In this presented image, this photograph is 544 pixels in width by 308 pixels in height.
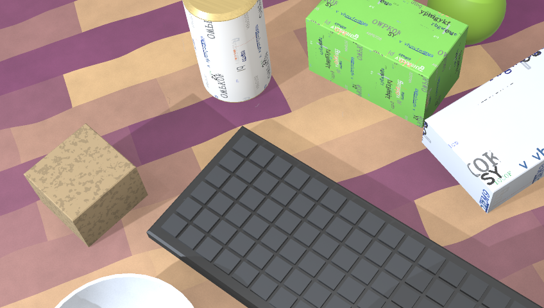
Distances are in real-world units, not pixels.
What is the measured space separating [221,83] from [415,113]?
0.17 m

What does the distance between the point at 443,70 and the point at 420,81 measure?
0.03 metres

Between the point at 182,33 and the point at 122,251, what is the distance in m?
0.24

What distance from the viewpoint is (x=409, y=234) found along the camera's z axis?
0.66 metres

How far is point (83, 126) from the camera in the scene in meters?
0.70

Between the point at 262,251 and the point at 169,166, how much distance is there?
129mm

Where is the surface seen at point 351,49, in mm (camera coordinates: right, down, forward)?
(69, -90, 706)

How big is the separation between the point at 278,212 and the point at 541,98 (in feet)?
0.80

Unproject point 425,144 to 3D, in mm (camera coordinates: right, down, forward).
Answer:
(135, -9, 718)

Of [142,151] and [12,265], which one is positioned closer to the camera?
[12,265]

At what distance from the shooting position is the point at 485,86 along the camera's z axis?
2.316 feet

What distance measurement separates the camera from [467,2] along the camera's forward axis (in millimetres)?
726

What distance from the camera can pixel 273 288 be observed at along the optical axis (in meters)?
0.65

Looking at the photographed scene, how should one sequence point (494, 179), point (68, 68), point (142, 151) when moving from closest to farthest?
point (494, 179) < point (142, 151) < point (68, 68)

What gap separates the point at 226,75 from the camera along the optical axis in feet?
2.38

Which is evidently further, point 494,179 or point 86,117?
point 86,117

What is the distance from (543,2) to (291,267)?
37.3 centimetres

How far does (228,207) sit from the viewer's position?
686 mm

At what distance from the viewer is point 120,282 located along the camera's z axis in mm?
638

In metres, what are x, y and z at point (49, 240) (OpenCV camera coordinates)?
(-0.191, 0.074, 0.703)

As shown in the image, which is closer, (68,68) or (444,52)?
(444,52)

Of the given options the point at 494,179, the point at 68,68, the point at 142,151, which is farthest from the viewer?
the point at 68,68

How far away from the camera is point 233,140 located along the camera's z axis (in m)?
0.72
